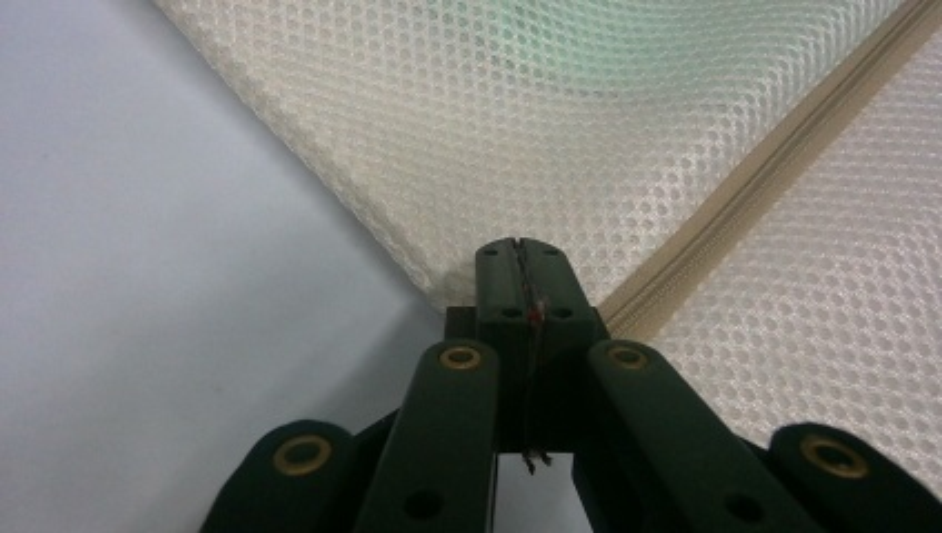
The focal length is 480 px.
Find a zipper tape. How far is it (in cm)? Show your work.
Pixel: (767, 167)
Opposite edges: (757, 147), (790, 180)
Size in pixels = √((790 - 757)² + (180 - 147)²) = 47 px
Real size ≈ 1.4 cm
Depth = focal length · real size / size in pixels = 480 · 1.4 / 47 = 14.3 cm
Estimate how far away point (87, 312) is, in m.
0.103
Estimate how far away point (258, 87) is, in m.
0.123
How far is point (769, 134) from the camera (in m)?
0.140
